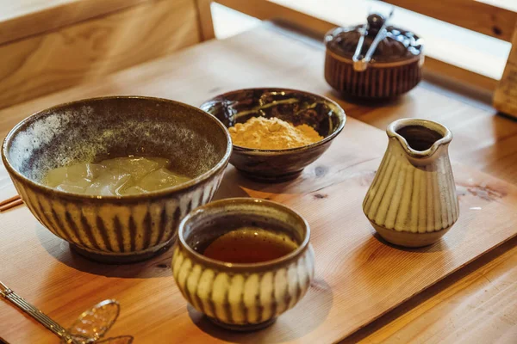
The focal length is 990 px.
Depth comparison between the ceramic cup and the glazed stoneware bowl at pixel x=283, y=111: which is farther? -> the glazed stoneware bowl
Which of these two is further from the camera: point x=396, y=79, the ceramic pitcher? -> point x=396, y=79
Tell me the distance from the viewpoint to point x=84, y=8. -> 1.107m
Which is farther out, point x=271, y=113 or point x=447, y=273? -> point x=271, y=113
